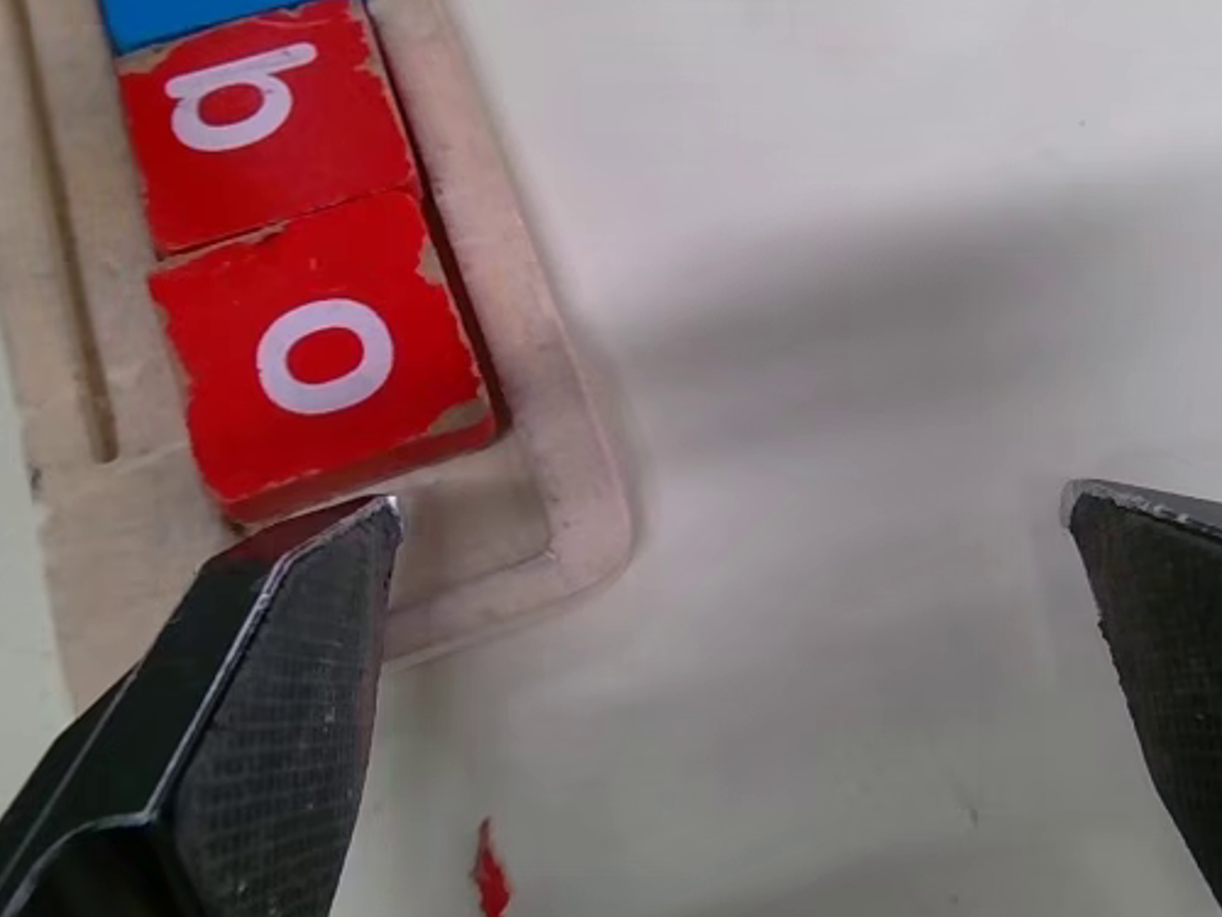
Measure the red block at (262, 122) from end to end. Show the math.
True size ~ 3.0 cm
Edges: (136, 154), (390, 90)
Apparent size = sqrt((390 - 136)**2 + (154 - 90)**2) = 262 px
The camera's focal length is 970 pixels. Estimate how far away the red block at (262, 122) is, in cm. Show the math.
Depth = focal length * true size / apparent size = 970 * 3.0 / 262 = 11.1 cm
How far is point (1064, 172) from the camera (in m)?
0.131
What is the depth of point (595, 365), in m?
0.118
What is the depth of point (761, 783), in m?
0.103
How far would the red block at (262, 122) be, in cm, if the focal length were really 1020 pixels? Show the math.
Depth = focal length * true size / apparent size = 1020 * 3.0 / 262 = 11.7 cm
